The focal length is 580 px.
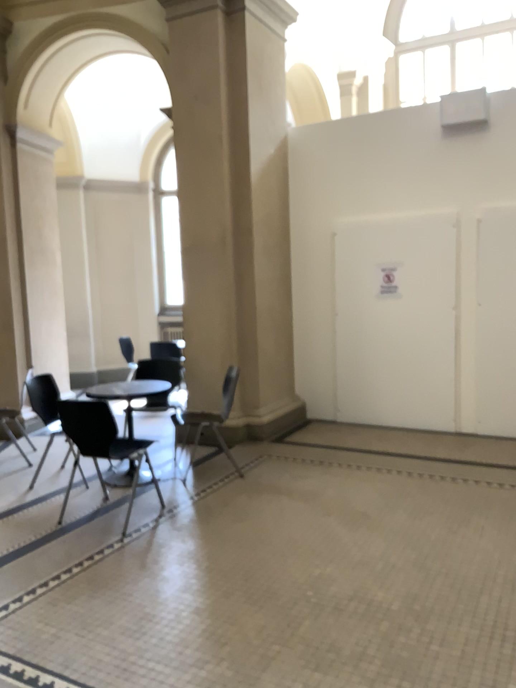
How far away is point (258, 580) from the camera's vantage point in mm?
2898

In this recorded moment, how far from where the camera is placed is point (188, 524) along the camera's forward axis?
3633 millimetres

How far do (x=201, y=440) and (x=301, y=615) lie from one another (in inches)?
99.5

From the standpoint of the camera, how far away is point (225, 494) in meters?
4.11

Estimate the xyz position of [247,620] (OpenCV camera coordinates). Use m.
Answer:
(-0.05, 1.22, 2.55)

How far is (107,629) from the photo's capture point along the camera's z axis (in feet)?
8.27

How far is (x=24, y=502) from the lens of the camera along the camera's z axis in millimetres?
4109

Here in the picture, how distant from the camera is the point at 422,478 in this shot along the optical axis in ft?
14.2

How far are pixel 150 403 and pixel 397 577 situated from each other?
7.54 feet

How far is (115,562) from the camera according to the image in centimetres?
316

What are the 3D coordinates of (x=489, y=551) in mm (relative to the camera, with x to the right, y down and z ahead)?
(1247, 1132, 3150)

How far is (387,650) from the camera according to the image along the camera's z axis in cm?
232

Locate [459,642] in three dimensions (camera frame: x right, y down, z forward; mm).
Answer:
(812, 1216, 2354)

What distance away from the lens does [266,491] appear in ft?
13.6

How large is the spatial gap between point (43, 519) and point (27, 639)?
4.70ft
